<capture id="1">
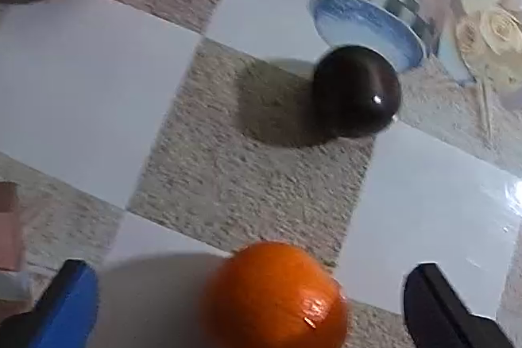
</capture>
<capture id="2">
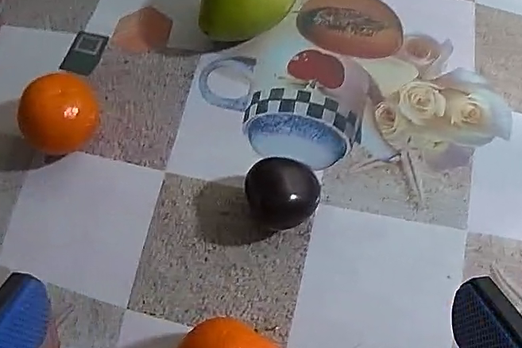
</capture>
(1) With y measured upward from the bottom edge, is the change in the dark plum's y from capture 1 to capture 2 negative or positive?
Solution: Negative.
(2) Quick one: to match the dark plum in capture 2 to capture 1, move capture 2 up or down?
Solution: Up.
